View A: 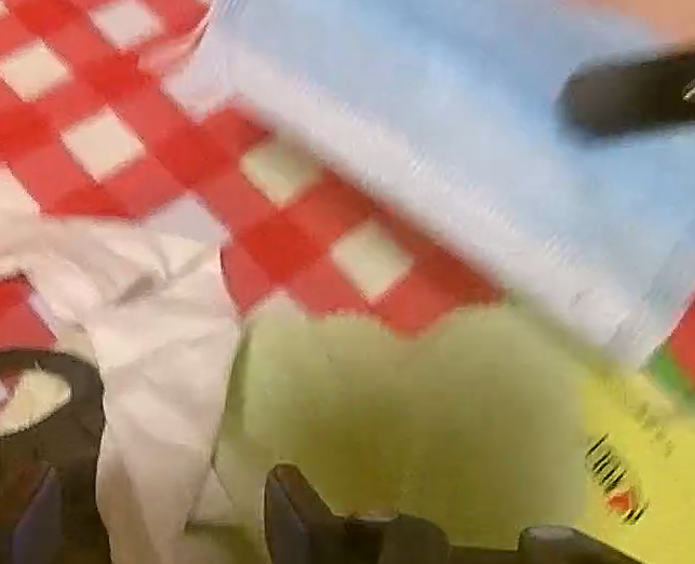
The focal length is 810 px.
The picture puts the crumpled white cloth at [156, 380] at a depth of 227 millimetres.
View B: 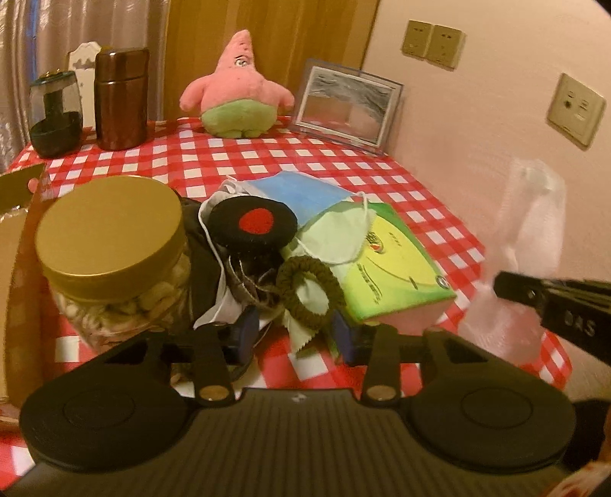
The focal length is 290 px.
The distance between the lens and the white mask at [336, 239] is 228 millimetres.
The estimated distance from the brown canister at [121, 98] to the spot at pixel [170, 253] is 443 millimetres.
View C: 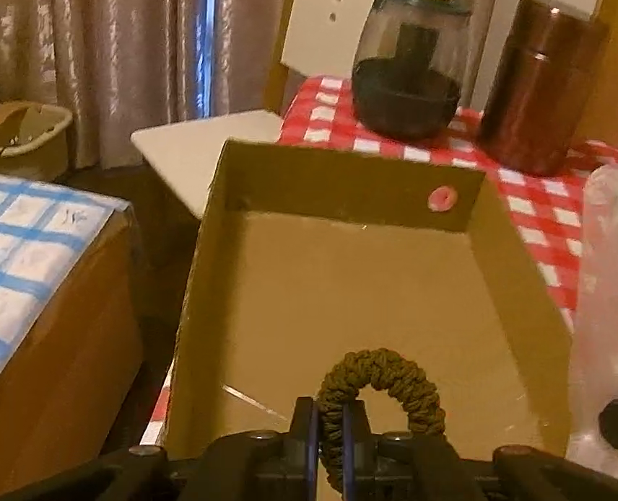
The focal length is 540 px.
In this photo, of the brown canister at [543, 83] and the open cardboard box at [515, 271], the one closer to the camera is the open cardboard box.
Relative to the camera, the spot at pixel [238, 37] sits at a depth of 1534 millimetres.
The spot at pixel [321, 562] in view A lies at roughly 97 millimetres from the camera.
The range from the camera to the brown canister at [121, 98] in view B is 390 millimetres.
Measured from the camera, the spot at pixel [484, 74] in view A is 217 millimetres away.
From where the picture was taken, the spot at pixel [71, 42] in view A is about 349 millimetres away.
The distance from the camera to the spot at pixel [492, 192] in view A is 221 millimetres.
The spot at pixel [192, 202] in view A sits 327 millimetres from the camera.
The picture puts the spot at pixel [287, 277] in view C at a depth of 382 millimetres.
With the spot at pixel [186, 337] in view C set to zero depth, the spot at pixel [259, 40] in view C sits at 1285 millimetres.
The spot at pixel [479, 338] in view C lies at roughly 354 millimetres from the camera.
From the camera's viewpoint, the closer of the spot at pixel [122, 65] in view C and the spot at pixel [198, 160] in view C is the spot at pixel [198, 160] in view C.
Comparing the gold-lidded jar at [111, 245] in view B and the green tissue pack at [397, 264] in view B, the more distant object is the green tissue pack.
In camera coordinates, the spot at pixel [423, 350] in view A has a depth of 238 millimetres.
